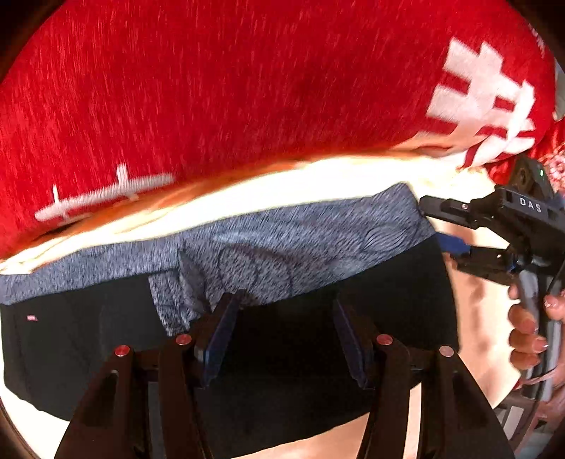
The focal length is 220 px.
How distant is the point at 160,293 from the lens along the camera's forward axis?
136mm

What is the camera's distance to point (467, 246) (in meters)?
0.16

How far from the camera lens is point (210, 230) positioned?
0.15m

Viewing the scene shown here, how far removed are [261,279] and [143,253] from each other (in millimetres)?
94

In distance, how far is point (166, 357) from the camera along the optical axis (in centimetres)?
6.5

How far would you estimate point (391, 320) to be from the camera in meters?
0.14

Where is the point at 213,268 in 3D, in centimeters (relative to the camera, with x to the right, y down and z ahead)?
(-4.7, 2.1, 14.5)

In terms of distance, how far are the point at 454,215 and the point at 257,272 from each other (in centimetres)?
15.9

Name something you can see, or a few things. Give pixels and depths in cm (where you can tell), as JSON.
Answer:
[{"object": "red blanket", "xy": [247, 88]}, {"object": "heathered grey waistband", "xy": [283, 247], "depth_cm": 15.3}]

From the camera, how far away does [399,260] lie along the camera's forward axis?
15.6 cm

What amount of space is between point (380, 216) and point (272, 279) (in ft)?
0.33

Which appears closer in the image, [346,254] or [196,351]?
[196,351]

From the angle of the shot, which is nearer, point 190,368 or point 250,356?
point 190,368

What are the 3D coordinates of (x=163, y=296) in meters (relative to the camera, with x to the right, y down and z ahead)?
(-0.084, 0.041, 0.136)

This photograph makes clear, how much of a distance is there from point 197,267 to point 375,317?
0.13 meters

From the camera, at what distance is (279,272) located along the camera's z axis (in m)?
0.15

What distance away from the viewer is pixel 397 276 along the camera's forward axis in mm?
150
